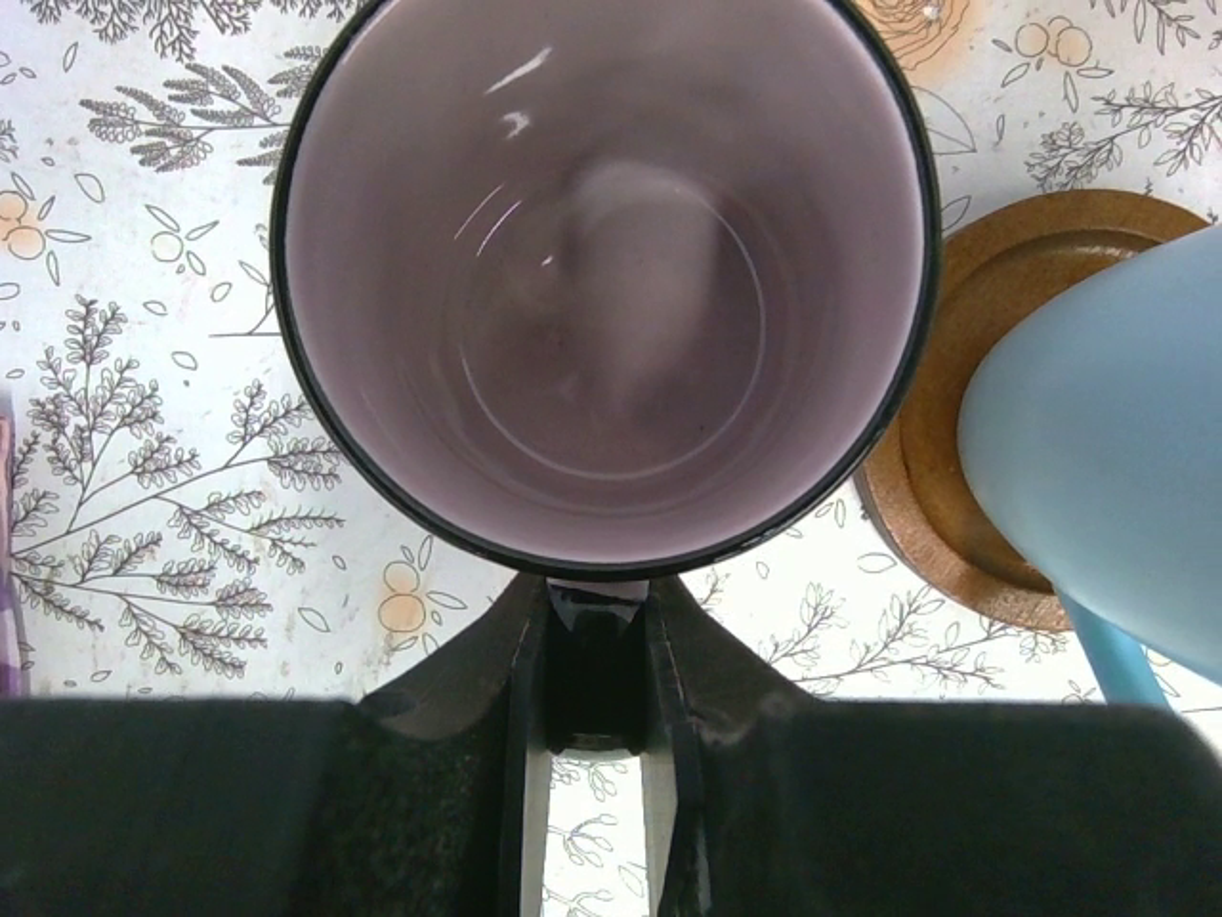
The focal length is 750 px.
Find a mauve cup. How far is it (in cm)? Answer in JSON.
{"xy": [604, 253], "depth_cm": 15.2}
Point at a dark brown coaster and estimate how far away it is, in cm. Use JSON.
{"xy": [1037, 247], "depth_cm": 17.8}
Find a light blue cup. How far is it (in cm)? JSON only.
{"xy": [1093, 409], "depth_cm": 11.9}
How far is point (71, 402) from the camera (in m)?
0.194
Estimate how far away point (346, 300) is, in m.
0.109
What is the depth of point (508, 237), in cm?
14.5
